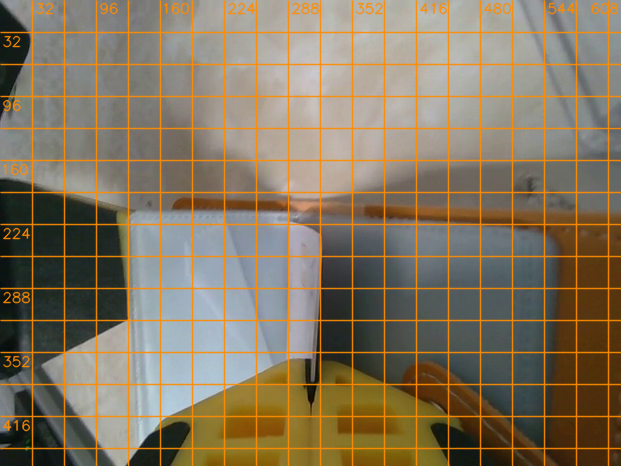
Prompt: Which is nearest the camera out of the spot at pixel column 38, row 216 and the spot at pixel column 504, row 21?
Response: the spot at pixel column 504, row 21

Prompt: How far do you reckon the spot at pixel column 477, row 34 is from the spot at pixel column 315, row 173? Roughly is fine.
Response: 6 centimetres

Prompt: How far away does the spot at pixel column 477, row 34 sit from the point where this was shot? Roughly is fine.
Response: 9 centimetres

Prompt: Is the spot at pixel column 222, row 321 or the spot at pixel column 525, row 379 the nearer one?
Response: the spot at pixel column 525, row 379

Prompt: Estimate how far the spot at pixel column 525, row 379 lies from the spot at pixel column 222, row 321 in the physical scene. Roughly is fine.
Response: 9 centimetres

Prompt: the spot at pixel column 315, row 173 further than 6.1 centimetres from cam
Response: yep

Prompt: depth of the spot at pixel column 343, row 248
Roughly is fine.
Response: 10 centimetres

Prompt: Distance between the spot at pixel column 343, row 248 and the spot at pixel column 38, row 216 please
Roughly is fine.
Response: 9 centimetres

